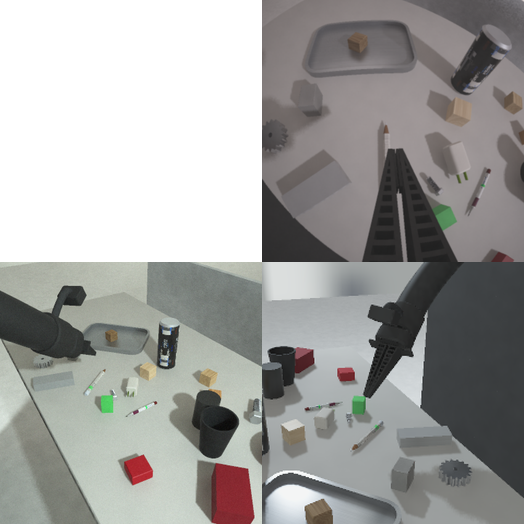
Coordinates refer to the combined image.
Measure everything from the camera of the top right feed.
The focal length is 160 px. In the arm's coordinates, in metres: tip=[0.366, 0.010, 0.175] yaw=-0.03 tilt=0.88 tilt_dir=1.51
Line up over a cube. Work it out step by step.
Cube: at (458, 112)
Going straight down, the gripper lands at: (388, 162)
Offset right in the image ≈ 0.106 m
Offset up in the image ≈ 0.067 m
Image right, in the arm's axes = (cos(yaw), sin(yaw)) = (cos(-0.03), sin(-0.03)) = (1.000, -0.030)
Image up, in the arm's axes = (-sin(yaw), cos(yaw)) = (0.030, 1.000)
Move = offset right × image right + offset up × image up = 0.106 × (1.000, -0.030) + 0.067 × (0.030, 1.000) = (0.108, 0.064) m
New position = tip + move = (0.366, 0.010) + (0.108, 0.064) = (0.474, 0.074) m
Distance to move = √(0.108² + 0.064²) = 0.126 m
Lined up before moving (within 0.02 m)? 0.126 ≥ 0.02, so no
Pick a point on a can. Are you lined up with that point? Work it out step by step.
Can: at (480, 59)
Going straight down, the gripper lands at: (388, 162)
Offset right in the image ≈ 0.128 m
Offset up in the image ≈ 0.124 m
Image right, in the arm's axes = (cos(yaw), sin(yaw)) = (cos(-0.03), sin(-0.03)) = (1.000, -0.030)
Image up, in the arm's axes = (-sin(yaw), cos(yaw)) = (0.030, 1.000)
Move = offset right × image right + offset up × image up = 0.128 × (1.000, -0.030) + 0.124 × (0.030, 1.000) = (0.132, 0.120) m
New position = tip + move = (0.366, 0.010) + (0.132, 0.120) = (0.498, 0.130) m
Distance to move = √(0.132² + 0.120²) = 0.178 m
Lined up (within 0.02 m)? 0.178 ≥ 0.02, so no
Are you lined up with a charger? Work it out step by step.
Charger: at (456, 159)
Going straight down, the gripper lands at: (388, 162)
Offset right in the image ≈ 0.091 m
Offset up in the image ≈ -0.003 m
Image right, in the arm's axes = (cos(yaw), sin(yaw)) = (cos(-0.03), sin(-0.03)) = (1.000, -0.030)
Image up, in the arm's axes = (-sin(yaw), cos(yaw)) = (0.030, 1.000)
Move = offset right × image right + offset up × image up = 0.091 × (1.000, -0.030) + (-0.003) × (0.030, 1.000) = (0.091, -0.006) m
New position = tip + move = (0.366, 0.010) + (0.091, -0.006) = (0.457, 0.004) m
Distance to move = √(0.091² + (-0.006)²) = 0.091 m
Lined up (within 0.02 m)? 0.091 ≥ 0.02, so no
